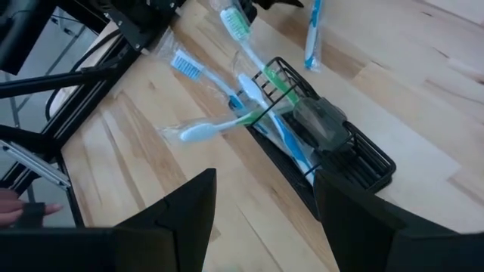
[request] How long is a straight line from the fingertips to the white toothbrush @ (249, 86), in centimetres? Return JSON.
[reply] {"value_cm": 15.2}
